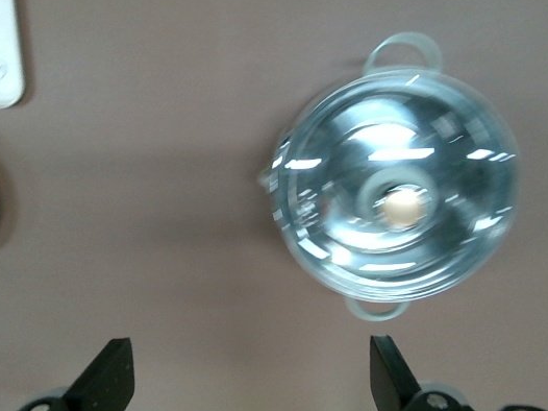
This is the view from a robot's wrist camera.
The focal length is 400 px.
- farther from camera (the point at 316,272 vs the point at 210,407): point at 210,407
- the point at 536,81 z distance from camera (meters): 0.49
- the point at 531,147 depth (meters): 0.51
